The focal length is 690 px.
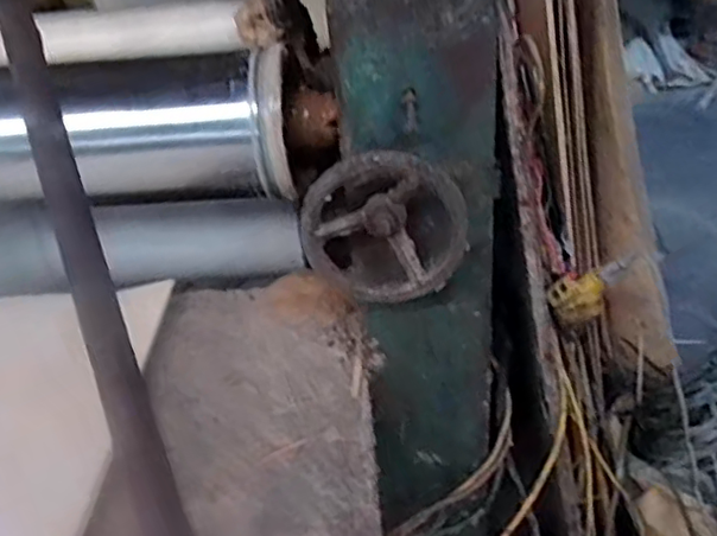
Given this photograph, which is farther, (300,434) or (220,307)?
(220,307)

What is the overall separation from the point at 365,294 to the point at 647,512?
0.778m

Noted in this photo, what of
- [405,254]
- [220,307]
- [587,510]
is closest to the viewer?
[405,254]

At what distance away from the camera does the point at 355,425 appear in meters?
0.786

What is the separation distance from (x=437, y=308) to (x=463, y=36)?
32.9 centimetres

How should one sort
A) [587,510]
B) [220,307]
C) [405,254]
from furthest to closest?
[587,510] > [220,307] > [405,254]

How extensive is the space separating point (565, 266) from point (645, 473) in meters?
0.508

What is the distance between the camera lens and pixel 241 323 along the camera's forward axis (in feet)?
3.101

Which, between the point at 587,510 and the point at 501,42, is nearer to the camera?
the point at 501,42

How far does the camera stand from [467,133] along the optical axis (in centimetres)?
69.8

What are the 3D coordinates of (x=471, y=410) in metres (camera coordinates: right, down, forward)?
(0.147, 0.186, 0.898)

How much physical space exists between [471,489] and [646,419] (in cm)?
46.8

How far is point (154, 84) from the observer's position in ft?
3.000

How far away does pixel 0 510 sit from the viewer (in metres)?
0.719

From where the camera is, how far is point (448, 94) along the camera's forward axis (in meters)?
0.678

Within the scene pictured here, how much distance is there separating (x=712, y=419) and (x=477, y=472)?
1.372 feet

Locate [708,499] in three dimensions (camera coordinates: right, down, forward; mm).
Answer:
(555, 368, 1098)

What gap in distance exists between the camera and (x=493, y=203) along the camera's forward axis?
0.736m

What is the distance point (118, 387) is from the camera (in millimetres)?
403

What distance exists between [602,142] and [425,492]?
0.568 meters

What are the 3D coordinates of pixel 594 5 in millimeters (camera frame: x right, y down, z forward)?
(307, -343, 902)

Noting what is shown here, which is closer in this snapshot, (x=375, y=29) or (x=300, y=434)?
(x=375, y=29)

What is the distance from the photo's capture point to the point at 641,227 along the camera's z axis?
3.511 feet
